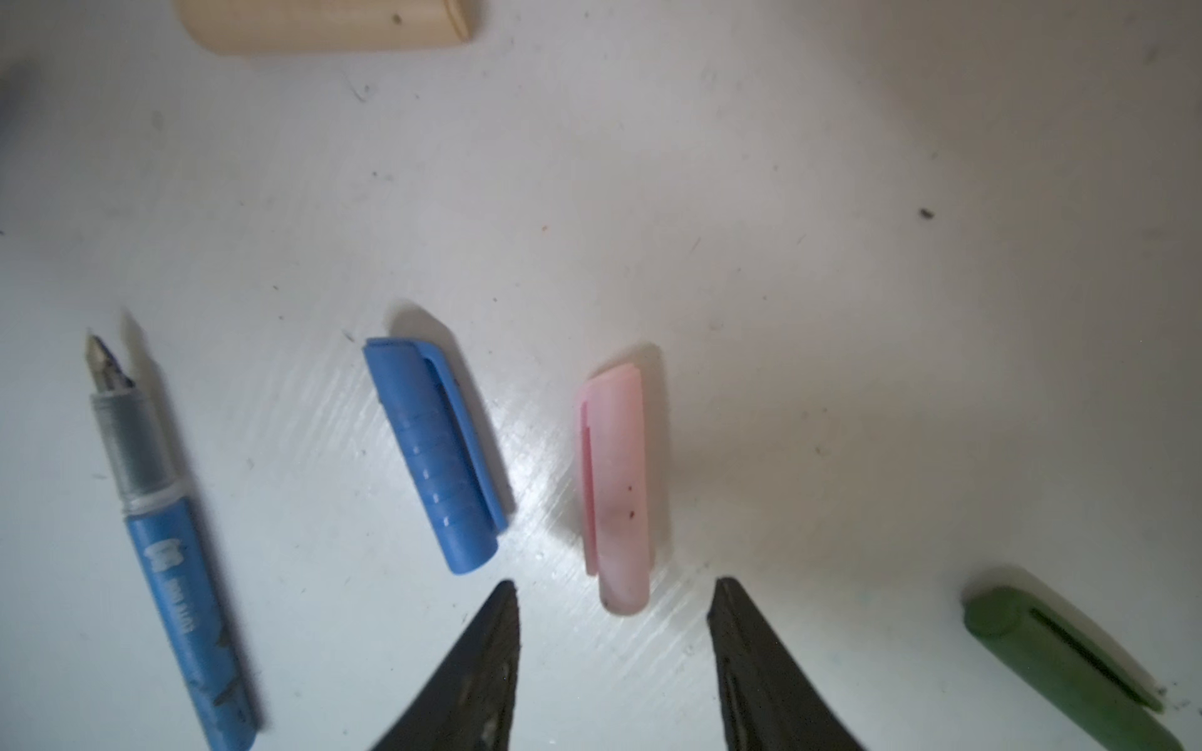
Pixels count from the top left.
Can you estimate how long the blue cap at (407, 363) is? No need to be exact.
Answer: Around 0.05m.
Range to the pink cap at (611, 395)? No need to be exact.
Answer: Around 0.10m.
